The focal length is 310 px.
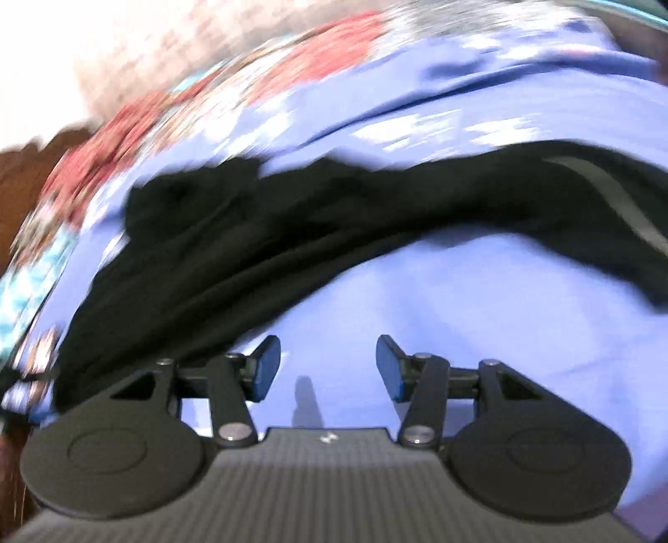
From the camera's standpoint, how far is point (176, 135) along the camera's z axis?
0.720m

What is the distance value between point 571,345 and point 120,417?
235mm

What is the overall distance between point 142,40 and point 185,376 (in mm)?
1635

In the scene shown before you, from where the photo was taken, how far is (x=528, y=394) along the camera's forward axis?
66mm

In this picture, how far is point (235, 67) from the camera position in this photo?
0.957 m

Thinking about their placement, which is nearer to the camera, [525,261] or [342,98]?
[525,261]

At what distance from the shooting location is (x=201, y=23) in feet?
3.123

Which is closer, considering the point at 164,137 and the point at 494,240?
the point at 494,240

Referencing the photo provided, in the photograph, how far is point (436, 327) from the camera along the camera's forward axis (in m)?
0.213

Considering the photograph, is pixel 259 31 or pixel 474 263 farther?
pixel 259 31

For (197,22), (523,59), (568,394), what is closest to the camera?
(568,394)

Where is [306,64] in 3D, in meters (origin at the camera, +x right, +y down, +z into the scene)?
(-0.049, -0.481, 0.622)

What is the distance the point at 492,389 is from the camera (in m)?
0.070

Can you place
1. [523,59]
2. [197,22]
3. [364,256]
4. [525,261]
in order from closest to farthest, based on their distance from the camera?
[525,261], [364,256], [523,59], [197,22]

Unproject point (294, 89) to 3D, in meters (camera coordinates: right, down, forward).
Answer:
(-0.070, -0.379, 0.578)

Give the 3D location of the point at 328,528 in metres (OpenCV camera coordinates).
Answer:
(0.000, 0.038, 0.034)

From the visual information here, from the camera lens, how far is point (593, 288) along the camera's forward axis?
0.170m

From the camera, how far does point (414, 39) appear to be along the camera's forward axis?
1.857 feet

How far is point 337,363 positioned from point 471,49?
0.638m

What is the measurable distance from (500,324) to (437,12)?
0.874 metres

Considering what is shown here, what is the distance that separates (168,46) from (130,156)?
0.668 m

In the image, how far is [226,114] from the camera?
64.1 cm

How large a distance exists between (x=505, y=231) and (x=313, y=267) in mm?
176
